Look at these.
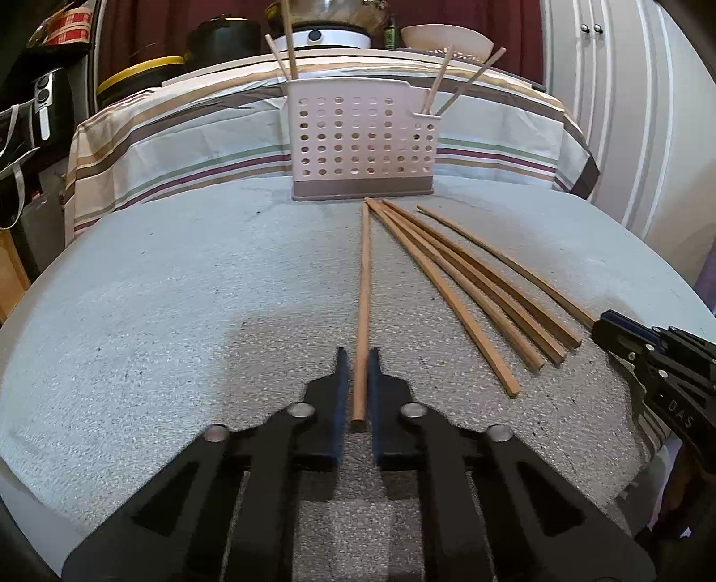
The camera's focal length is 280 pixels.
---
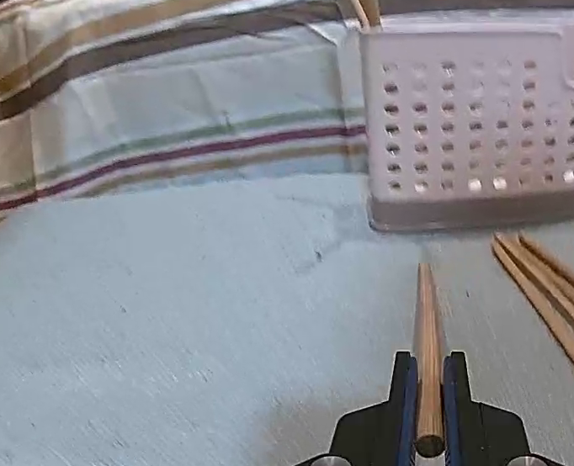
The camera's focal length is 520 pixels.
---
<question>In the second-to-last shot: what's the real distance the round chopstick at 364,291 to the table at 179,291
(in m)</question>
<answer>roughly 0.136 m</answer>
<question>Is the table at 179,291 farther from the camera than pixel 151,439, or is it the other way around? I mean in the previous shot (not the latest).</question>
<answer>the table at 179,291</answer>
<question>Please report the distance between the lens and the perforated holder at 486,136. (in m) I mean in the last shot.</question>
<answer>roughly 0.336 m</answer>
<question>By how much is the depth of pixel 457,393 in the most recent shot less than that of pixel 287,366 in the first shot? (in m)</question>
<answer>0.031 m</answer>
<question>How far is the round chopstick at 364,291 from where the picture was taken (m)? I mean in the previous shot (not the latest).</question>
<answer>roughly 0.172 m</answer>
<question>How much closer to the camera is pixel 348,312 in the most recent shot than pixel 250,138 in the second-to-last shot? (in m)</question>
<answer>0.145 m</answer>
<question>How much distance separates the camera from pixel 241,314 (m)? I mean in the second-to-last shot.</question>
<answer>roughly 0.158 m</answer>
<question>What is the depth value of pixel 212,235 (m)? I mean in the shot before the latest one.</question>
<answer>roughly 0.244 m</answer>
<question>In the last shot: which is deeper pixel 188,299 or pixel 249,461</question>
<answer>pixel 188,299</answer>
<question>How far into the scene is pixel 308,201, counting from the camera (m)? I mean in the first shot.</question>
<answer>roughly 0.309 m</answer>
